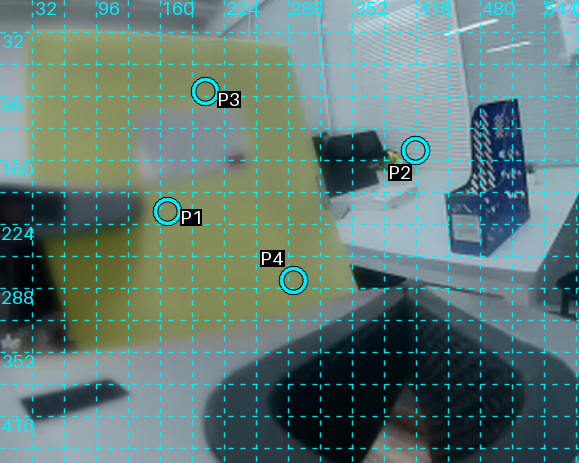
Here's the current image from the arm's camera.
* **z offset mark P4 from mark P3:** 2.3 inches
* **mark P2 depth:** 65.0 inches
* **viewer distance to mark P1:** 10.3 inches
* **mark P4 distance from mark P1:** 5.5 inches
